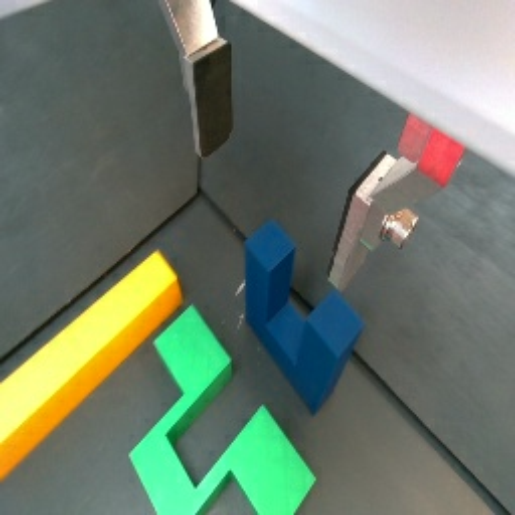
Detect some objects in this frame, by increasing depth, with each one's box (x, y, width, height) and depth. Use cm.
blue u-shaped block: [245, 221, 119, 191], 24.1 cm
green block: [131, 306, 185, 209], 24.2 cm
yellow rectangular block: [0, 251, 181, 230], 27.0 cm

